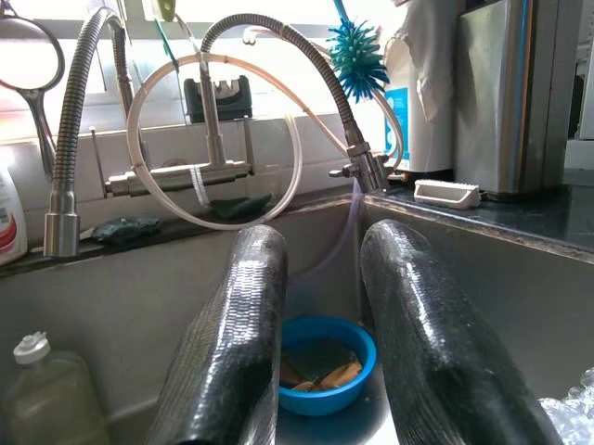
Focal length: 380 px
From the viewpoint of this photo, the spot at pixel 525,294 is 0.353m away.
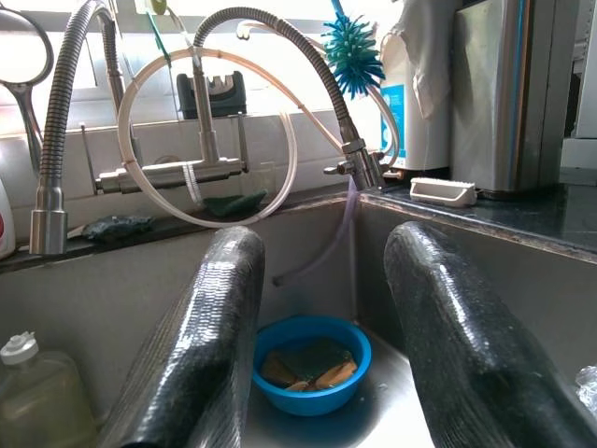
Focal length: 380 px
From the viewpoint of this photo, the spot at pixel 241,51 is 0.510m away.
